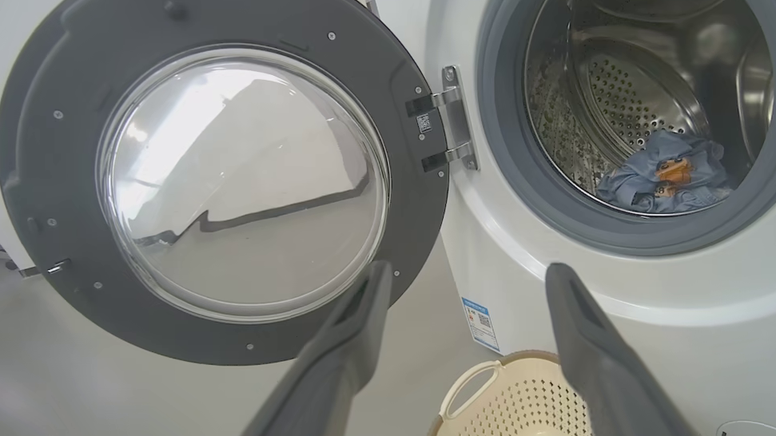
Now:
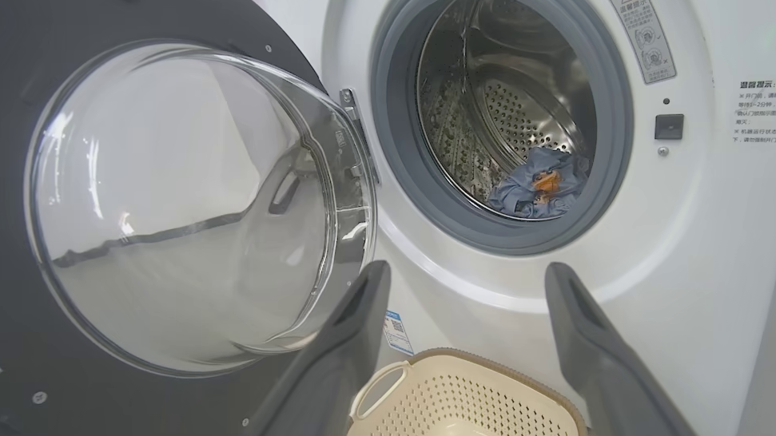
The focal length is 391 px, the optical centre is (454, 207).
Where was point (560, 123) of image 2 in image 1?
[680, 103]
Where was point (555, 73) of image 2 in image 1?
[679, 46]
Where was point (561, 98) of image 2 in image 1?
[684, 74]
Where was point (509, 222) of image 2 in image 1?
[625, 216]
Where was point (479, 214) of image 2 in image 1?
[589, 206]
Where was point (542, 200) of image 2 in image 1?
[666, 193]
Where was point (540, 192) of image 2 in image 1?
[664, 182]
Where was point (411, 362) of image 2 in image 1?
[503, 362]
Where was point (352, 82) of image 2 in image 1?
[456, 58]
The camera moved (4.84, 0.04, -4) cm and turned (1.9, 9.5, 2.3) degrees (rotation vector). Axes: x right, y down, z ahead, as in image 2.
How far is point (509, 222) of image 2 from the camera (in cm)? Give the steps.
Same point in image 1: (625, 216)
Lens distortion: small
Corrected for the turn = (625, 216) rotated by (-1.9, -9.5, -2.3) degrees = (553, 223)
Disparity in x = 553 − 509 = 44 px
Pixels from centre = 553 − 454 = 99 px
Depth = (focal length × move right − pixels from centre × move ahead) / disparity = (391 × 4.84 − 99 × (-4)) / 44 = (1892.44 − (-396)) / 44 = 2288.44 / 44 = 52.0 cm
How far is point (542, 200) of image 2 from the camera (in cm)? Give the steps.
Same point in image 1: (666, 193)
Lens distortion: small
Corrected for the turn = (666, 193) rotated by (-1.9, -9.5, -2.3) degrees = (588, 200)
Disparity in x = 588 − 542 = 46 px
Pixels from centre = 588 − 454 = 134 px
Depth = (focal length × move right − pixels from centre × move ahead) / disparity = (391 × 4.84 − 134 × (-4)) / 46 = (1892.44 − (-536)) / 46 = 2428.44 / 46 = 52.8 cm
